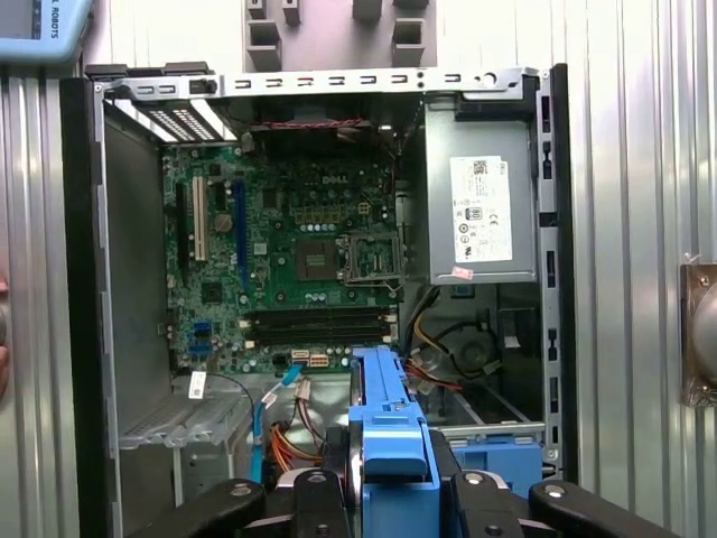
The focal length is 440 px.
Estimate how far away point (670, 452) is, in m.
0.495
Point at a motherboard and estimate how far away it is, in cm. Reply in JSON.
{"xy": [285, 251], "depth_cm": 46.6}
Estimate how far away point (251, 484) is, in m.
0.106
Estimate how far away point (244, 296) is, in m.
0.466
